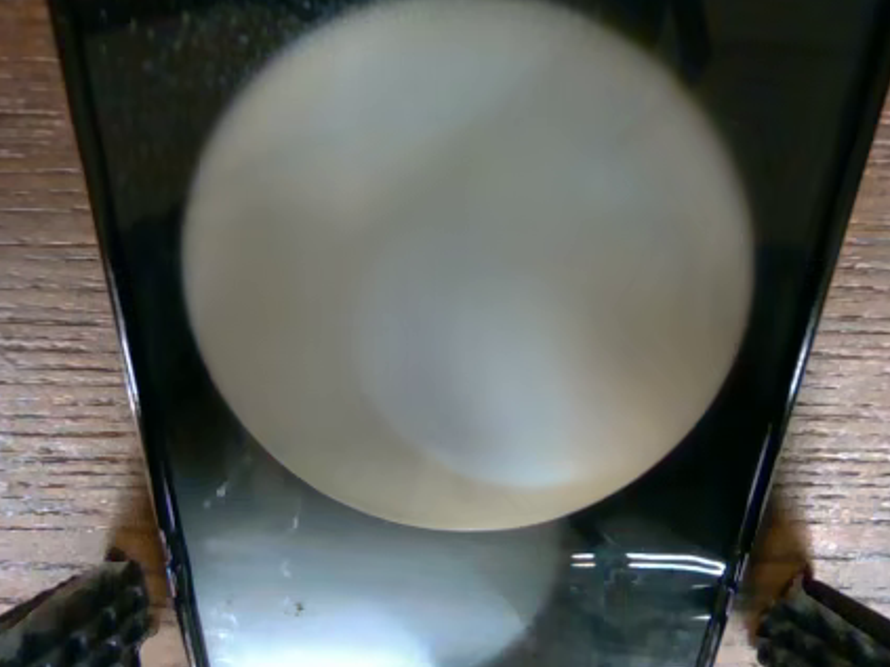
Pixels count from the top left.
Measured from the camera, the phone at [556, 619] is 0.09 m away.
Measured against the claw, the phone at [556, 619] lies right.
